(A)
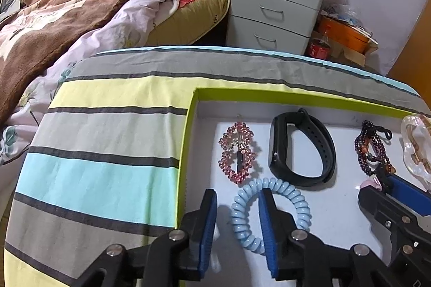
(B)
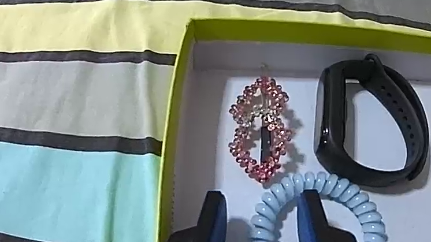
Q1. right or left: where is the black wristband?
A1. right

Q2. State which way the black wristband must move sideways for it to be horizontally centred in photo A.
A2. left

